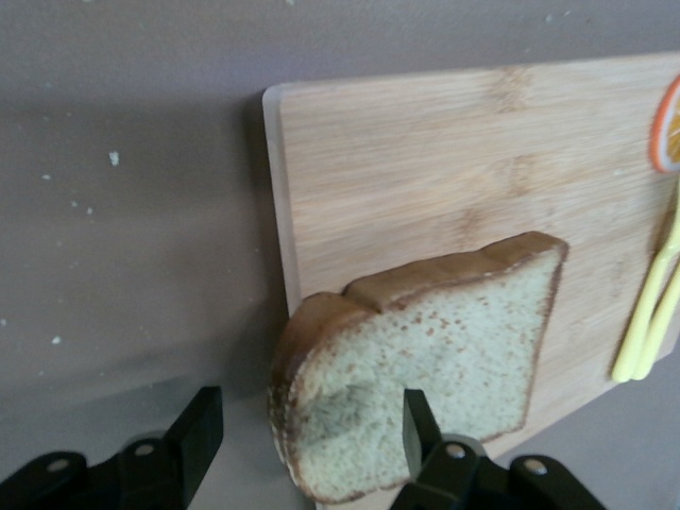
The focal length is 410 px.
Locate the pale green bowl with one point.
There isn't a pale green bowl in this view.
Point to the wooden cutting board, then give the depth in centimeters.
(x=425, y=160), 15.8cm
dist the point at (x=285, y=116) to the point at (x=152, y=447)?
10.3cm
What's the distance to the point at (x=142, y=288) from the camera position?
The camera is 14.0cm from the point at (x=142, y=288).
